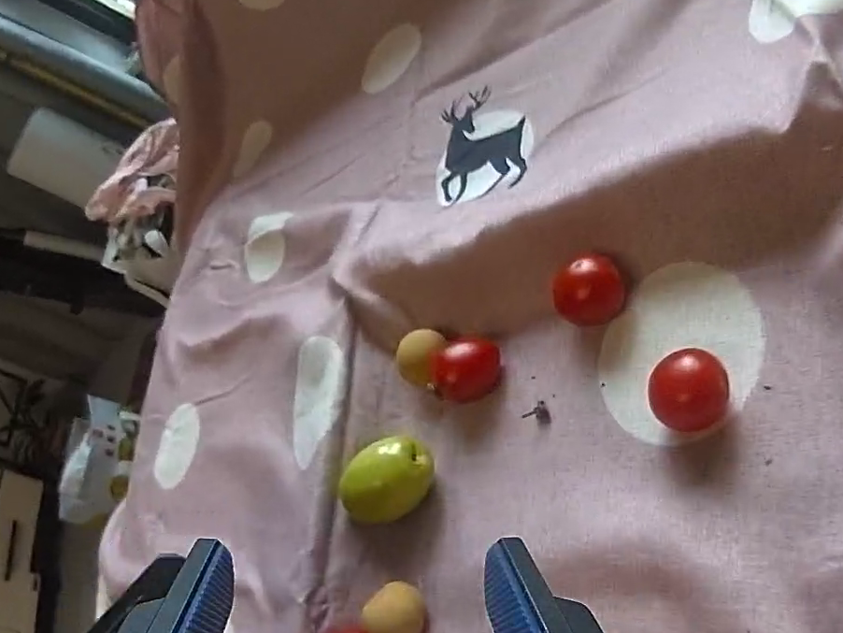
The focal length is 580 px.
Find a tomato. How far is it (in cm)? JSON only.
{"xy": [684, 390], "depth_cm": 16.3}
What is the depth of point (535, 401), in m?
0.230
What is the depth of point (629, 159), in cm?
18.9
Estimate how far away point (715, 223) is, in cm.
17.7
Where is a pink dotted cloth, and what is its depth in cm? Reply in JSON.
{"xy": [783, 27], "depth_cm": 15.0}
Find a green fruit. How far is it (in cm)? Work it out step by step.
Position in the image: (389, 475)
Edge pixels: (345, 508), (429, 452)
Size in the image = sqrt((429 - 345)^2 + (508 - 452)^2) = 101 px
Real size: about 4.5 cm
Distance from the camera = focal length * real size / size in the image = 580 * 4.5 / 101 = 25.8 cm
